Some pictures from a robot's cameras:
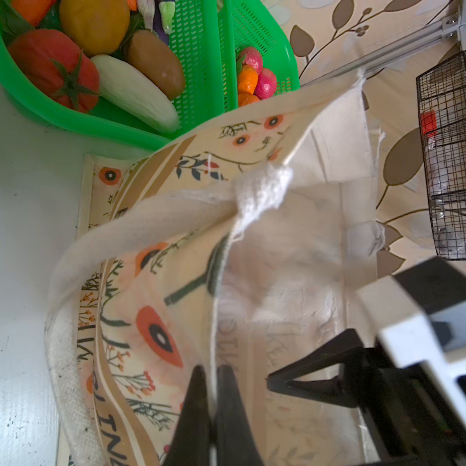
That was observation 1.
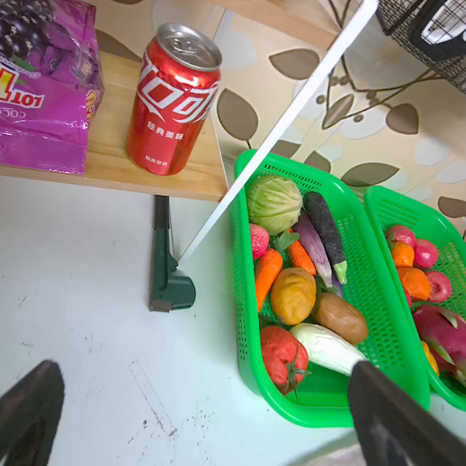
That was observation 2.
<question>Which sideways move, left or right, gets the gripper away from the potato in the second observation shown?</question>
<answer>left</answer>
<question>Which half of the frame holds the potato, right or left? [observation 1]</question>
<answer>left</answer>
